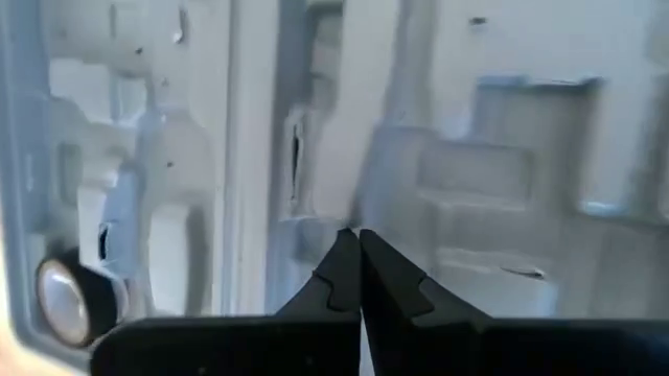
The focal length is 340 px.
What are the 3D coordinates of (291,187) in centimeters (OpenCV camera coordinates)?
(-1.4, 0.0, 11.4)

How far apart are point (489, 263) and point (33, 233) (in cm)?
20.1

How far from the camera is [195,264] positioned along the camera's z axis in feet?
0.435

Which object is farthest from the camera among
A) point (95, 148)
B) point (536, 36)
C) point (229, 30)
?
point (95, 148)

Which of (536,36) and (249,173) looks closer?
(536,36)

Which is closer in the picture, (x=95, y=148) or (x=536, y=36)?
(x=536, y=36)

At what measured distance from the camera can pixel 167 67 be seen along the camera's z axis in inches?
4.97

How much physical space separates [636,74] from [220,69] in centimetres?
11.8

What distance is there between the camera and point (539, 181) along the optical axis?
3.60 inches

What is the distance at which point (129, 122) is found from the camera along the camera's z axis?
0.136m

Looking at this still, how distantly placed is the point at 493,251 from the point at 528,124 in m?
0.036

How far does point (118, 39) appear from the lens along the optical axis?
0.131 metres

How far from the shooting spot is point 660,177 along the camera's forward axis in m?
0.082

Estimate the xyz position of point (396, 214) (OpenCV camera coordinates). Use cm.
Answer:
(2.0, 0.8, 10.6)

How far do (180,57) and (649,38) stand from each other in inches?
5.45

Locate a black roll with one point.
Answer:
[63, 298]

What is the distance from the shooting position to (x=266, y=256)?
0.395 feet

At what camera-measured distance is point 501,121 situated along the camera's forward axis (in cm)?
9.2
